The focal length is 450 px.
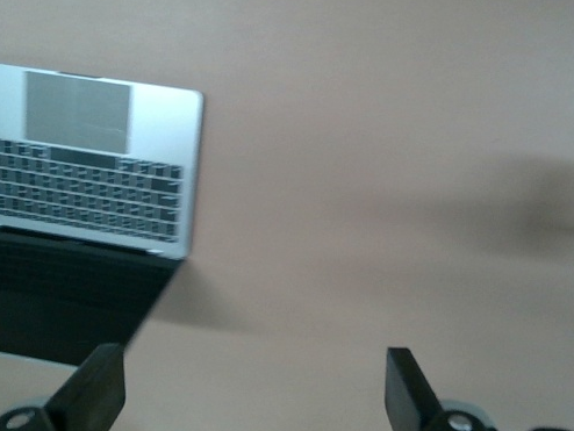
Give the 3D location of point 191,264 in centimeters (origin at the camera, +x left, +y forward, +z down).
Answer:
(12.4, 58.9, 6.3)

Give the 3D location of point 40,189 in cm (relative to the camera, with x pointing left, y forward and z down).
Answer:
(31.6, 57.2, -3.3)

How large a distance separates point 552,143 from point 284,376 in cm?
44.8

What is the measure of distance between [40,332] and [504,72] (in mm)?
559

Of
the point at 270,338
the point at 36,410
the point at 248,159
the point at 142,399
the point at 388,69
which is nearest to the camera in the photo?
the point at 36,410

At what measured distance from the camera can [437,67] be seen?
504 mm

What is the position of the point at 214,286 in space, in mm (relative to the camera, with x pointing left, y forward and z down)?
(95, 594, 92)

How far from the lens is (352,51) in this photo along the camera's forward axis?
19.96 inches

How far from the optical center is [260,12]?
50.4 cm

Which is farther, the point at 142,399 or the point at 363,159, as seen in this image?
the point at 142,399

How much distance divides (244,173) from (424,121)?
22.4cm

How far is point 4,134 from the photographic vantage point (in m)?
0.557

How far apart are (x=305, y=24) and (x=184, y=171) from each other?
8.85 inches

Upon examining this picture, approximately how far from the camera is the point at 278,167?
54.8 cm

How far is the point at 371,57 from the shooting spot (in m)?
0.507

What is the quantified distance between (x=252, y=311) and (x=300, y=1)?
1.271 ft

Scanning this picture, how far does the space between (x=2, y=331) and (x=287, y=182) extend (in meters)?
0.332

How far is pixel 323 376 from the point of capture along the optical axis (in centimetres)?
61.4

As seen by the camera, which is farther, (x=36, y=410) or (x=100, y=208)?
(x=100, y=208)

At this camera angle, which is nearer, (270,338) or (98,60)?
(98,60)

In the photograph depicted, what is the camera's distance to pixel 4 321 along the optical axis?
441 mm

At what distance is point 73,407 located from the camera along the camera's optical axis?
0.117m

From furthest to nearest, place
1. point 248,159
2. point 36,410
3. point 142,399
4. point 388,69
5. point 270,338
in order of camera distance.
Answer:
point 142,399 > point 270,338 > point 248,159 > point 388,69 > point 36,410
